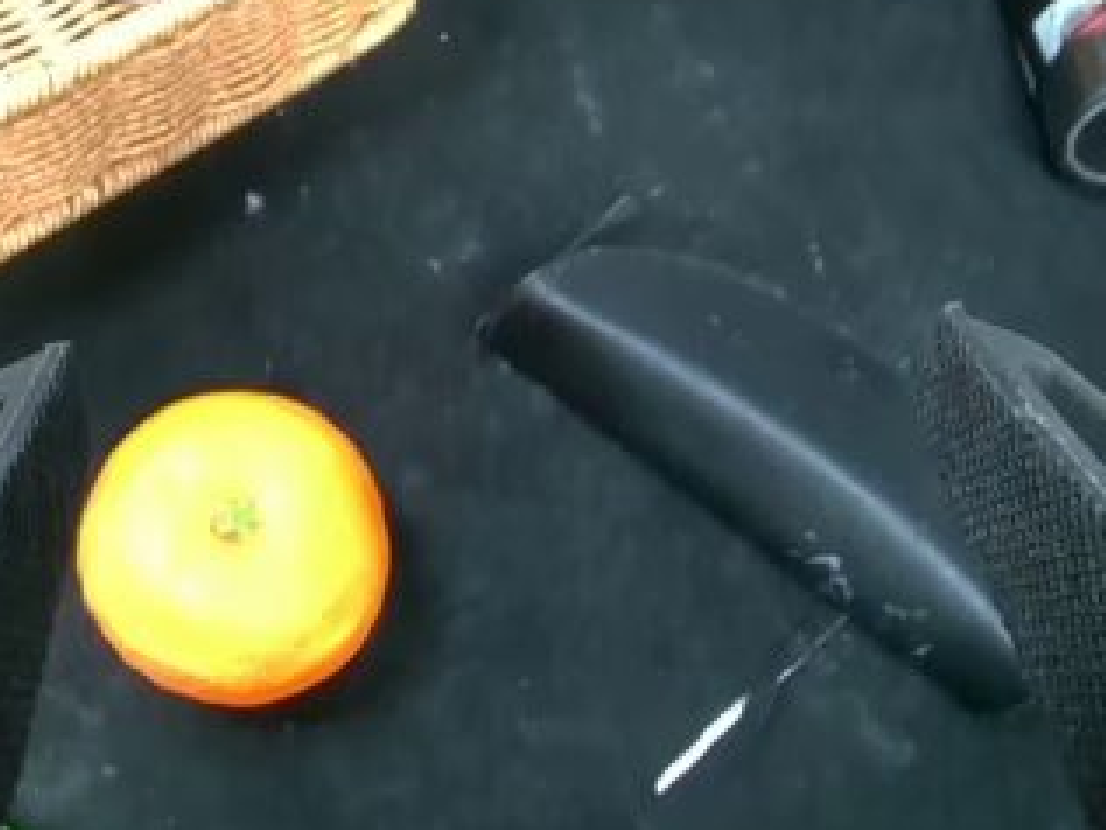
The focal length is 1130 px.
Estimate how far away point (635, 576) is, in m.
0.316
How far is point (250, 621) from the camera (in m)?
0.248
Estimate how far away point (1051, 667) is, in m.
0.100
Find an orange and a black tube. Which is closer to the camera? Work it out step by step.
Orange: at (236, 516), depth ≈ 25.3 cm
Black tube: at (1100, 8), depth ≈ 36.9 cm
Depths: 25.3 < 36.9
Closer: orange
